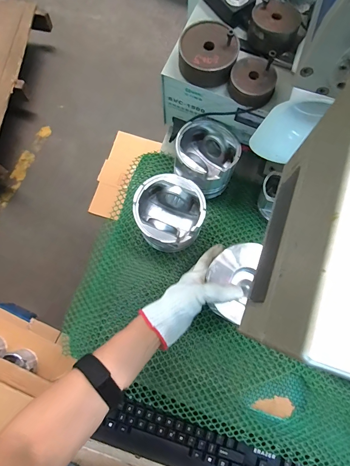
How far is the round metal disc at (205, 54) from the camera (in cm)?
46.1
